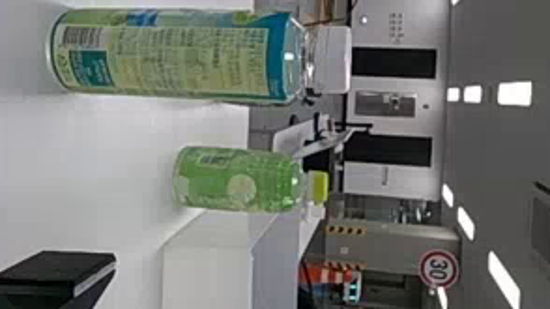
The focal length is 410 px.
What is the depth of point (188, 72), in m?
0.232
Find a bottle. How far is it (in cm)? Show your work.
Position in the image: (240, 57)
Endpoints: (47, 48), (350, 62)
Size in pixels = sqrt((350 - 47)^2 + (62 - 48)^2) = 303 px
True size ≈ 18.2 cm
Depth = focal length * true size / size in pixels = 410 * 18.2 / 303 = 24.6 cm
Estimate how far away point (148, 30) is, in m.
0.235
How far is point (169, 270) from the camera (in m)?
0.394
